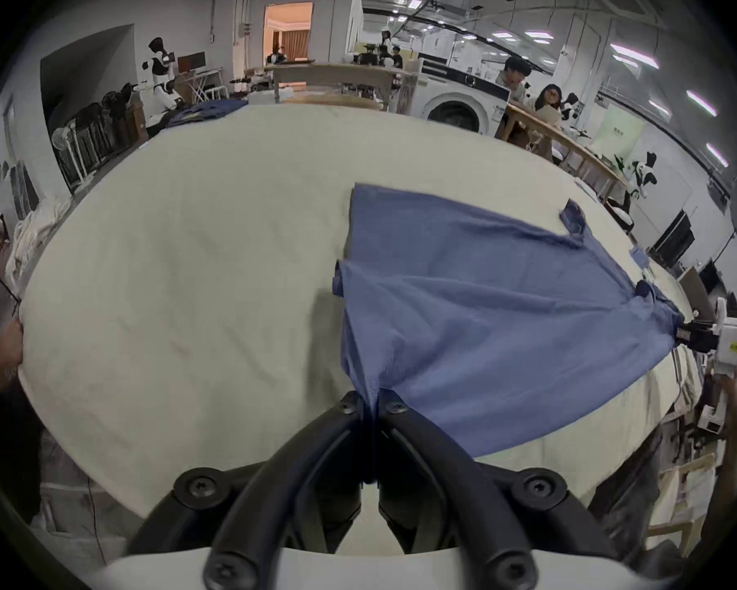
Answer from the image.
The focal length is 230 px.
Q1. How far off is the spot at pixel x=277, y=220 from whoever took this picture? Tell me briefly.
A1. Looks like 25.9cm.

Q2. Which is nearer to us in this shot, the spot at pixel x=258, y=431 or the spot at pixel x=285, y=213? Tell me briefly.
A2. The closer one is the spot at pixel x=258, y=431.

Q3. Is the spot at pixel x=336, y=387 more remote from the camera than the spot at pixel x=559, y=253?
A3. No.

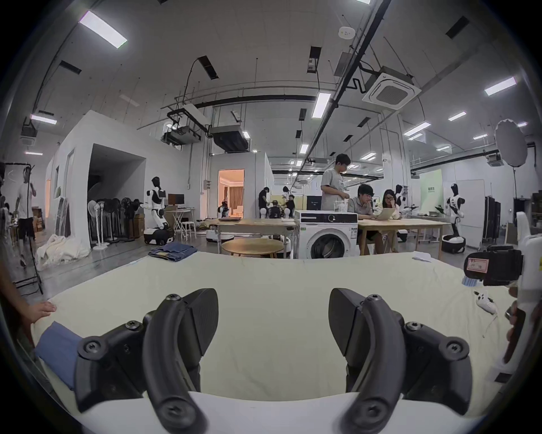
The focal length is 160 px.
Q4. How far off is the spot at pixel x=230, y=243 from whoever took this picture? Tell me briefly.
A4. Looks like 191.8cm.

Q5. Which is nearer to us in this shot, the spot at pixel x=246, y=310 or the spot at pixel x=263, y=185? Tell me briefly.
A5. The closer one is the spot at pixel x=246, y=310.

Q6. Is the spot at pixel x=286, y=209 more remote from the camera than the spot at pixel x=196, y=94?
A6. No.

